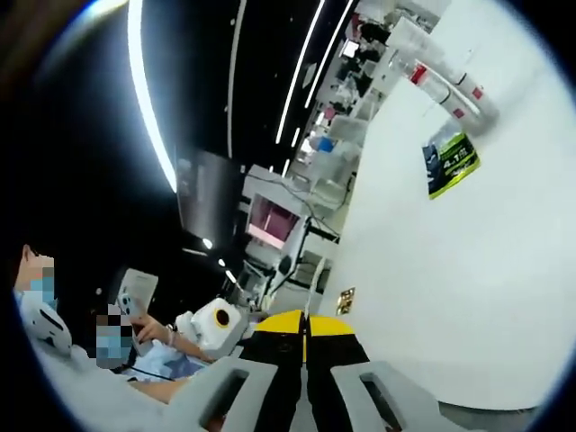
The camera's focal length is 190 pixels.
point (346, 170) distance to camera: 269 centimeters
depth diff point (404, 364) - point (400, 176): -24 centimeters
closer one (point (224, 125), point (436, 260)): point (436, 260)
